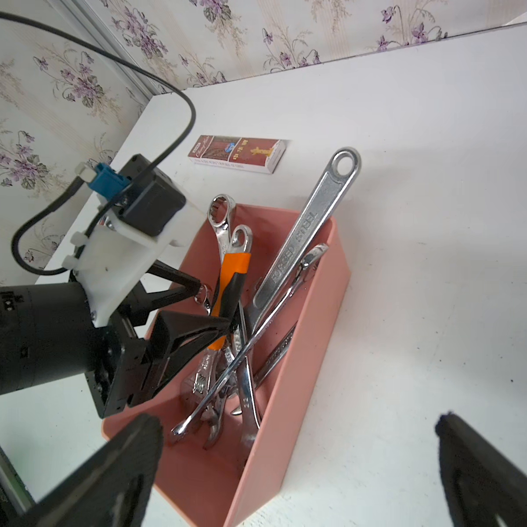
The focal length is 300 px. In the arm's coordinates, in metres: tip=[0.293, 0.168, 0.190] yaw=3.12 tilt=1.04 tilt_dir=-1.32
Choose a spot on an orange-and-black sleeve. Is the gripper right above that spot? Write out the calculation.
Orange-and-black sleeve: pixel (228, 277)
Where the gripper would land: (384, 438)
Gap right in the image ≈ -0.118 m
Gap up in the image ≈ 0.128 m
Image right, in the arm's axes = (cos(yaw), sin(yaw)) = (cos(3.12), sin(3.12)) = (-1.000, 0.022)
Image up, in the arm's axes = (-sin(yaw), cos(yaw)) = (-0.022, -1.000)
Move = gap right × image right + gap up × image up = -0.118 × (-1.000, 0.022) + 0.128 × (-0.022, -1.000) = (0.115, -0.131) m
New position = tip + move = (0.293, 0.168) + (0.115, -0.131) = (0.408, 0.037) m
Length of the move = √(0.115² + (-0.131)²) = 0.174 m
Lined up (within 0.02 m)? 0.174 ≥ 0.02, so no
